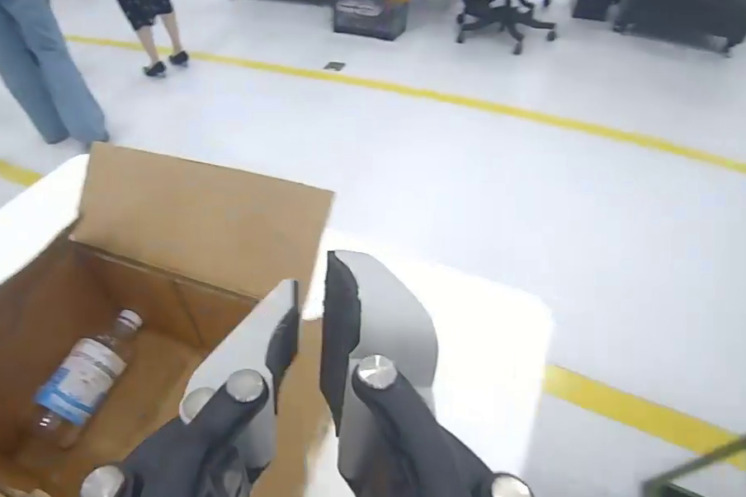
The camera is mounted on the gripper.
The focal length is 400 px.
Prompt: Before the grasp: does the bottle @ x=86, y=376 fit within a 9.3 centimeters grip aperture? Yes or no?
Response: Yes

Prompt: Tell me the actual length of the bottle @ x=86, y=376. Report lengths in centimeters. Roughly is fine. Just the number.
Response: 18

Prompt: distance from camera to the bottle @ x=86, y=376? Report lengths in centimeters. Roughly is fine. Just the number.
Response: 47

